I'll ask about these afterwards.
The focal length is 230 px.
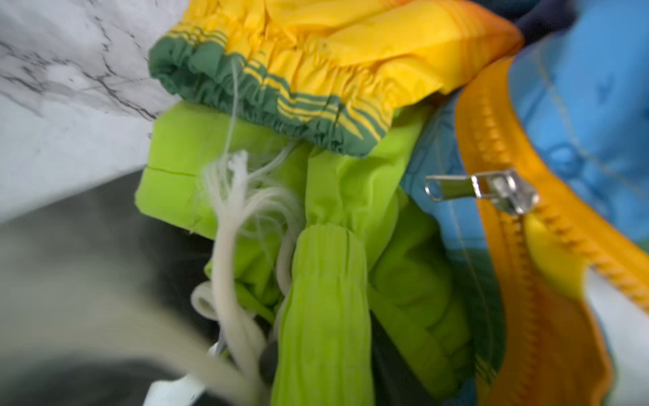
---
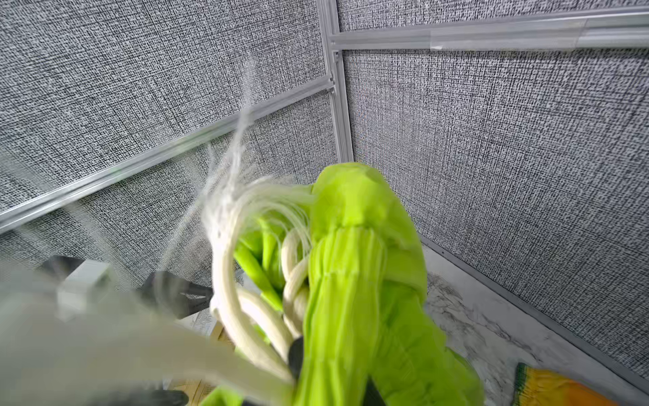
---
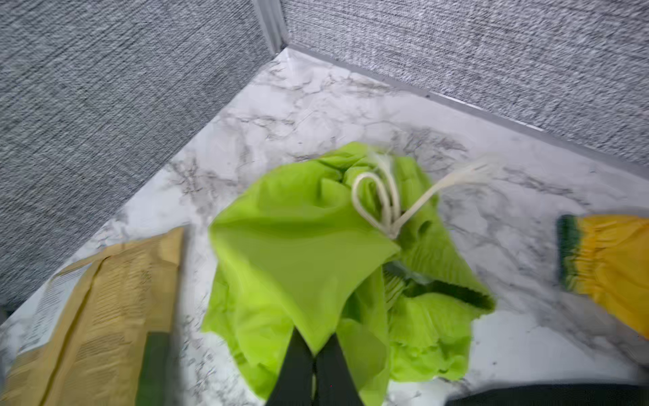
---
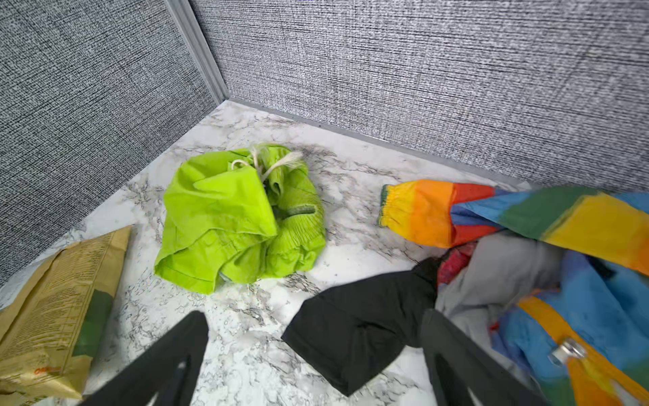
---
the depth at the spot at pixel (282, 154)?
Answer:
389mm
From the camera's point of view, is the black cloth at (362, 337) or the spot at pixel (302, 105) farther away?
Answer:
The spot at pixel (302, 105)
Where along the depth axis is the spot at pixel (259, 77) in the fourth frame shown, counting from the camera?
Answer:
614mm
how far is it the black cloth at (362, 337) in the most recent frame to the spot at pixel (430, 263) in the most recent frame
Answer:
141mm
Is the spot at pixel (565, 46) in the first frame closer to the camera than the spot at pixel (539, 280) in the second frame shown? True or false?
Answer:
True
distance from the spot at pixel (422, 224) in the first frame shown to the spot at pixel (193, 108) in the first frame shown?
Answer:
93mm
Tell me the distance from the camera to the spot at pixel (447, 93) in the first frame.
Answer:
80mm
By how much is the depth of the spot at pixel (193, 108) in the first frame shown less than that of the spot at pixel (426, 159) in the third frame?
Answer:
265mm
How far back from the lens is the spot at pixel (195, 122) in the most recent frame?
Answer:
730mm
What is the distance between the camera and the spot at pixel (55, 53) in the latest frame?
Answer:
445mm
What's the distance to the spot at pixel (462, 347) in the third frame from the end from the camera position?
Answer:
448mm
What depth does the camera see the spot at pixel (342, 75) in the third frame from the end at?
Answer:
660mm
